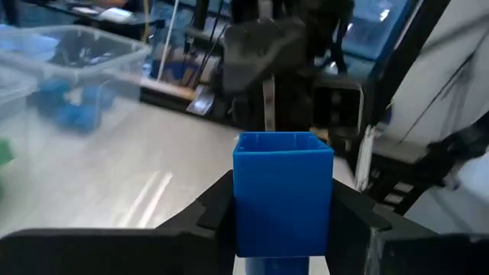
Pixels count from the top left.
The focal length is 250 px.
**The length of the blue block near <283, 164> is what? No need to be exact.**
Maybe 5 cm.

